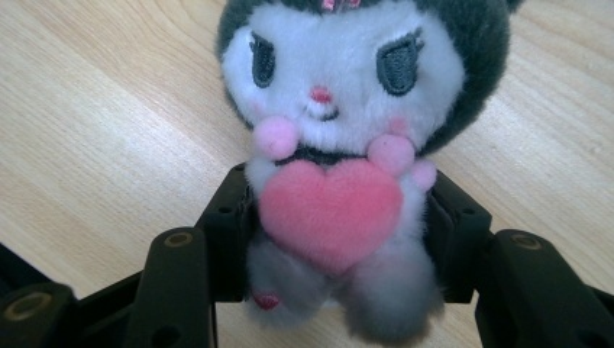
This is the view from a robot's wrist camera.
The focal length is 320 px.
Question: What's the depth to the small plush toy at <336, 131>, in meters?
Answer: 0.076 meters.

